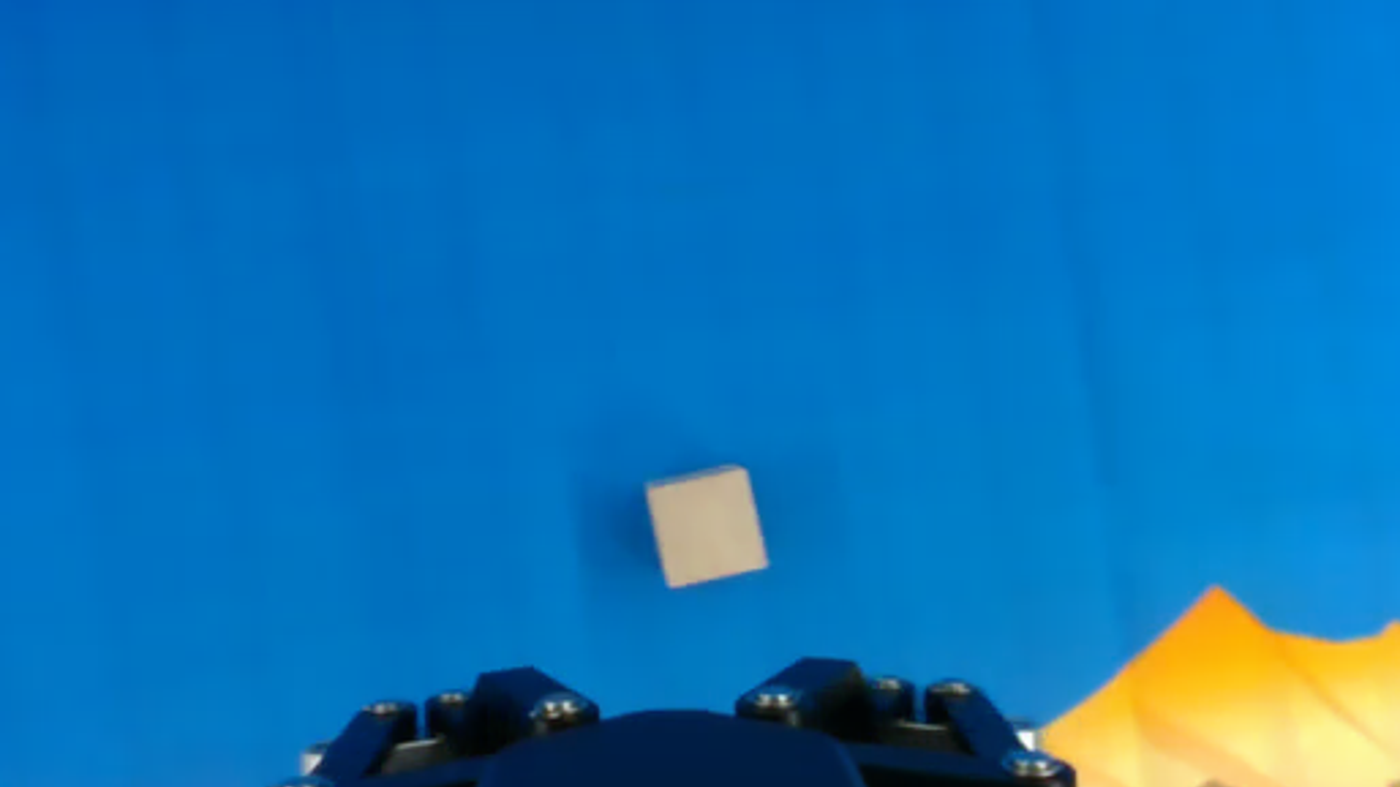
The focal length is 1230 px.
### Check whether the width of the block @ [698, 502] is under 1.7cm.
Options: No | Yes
No

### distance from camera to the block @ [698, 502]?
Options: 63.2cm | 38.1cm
38.1cm

